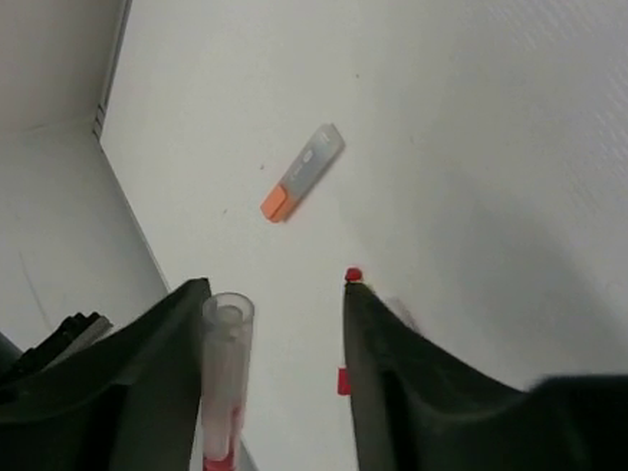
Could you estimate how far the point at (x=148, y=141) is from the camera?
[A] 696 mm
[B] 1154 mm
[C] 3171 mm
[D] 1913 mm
A
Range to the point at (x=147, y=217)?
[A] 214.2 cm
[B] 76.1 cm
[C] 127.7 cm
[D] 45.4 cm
B
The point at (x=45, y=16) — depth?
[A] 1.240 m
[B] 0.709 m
B
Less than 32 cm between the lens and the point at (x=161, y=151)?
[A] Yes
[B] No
B
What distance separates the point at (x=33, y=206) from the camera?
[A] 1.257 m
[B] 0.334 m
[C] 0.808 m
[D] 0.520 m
C
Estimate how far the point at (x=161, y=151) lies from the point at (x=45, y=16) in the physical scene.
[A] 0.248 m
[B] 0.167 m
A
